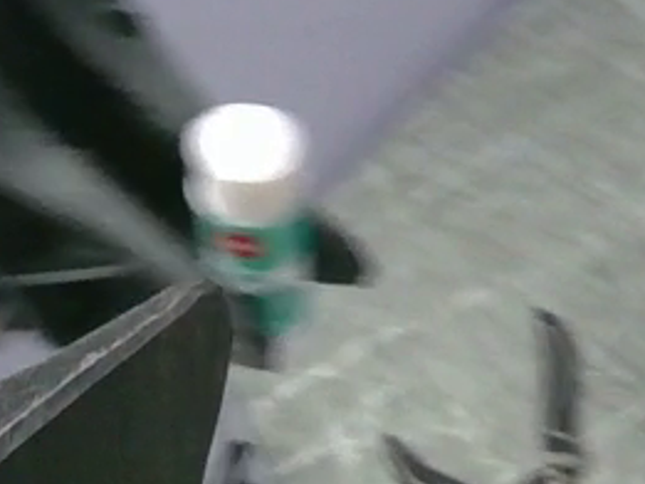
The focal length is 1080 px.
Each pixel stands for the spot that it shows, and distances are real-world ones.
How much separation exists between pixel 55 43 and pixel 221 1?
20.29 inches

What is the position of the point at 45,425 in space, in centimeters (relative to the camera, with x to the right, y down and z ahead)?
(-2.4, 1.6, 10.1)

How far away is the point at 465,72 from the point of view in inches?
31.98

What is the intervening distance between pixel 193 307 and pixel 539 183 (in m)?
0.585

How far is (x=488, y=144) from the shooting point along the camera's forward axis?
75.7 centimetres

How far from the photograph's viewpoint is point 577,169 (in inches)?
27.10

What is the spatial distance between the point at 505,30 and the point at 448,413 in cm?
31.1

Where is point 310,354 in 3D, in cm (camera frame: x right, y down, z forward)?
(-0.5, 7.7, 76.4)

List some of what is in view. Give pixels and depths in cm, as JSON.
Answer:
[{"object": "glue stick", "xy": [250, 221], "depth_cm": 21.0}]

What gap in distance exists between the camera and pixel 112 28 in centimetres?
26.0

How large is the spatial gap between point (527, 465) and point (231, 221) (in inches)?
17.00

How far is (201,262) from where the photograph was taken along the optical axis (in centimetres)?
23.8

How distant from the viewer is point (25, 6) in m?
0.257

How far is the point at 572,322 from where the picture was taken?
0.631 m

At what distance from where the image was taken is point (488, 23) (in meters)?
0.827
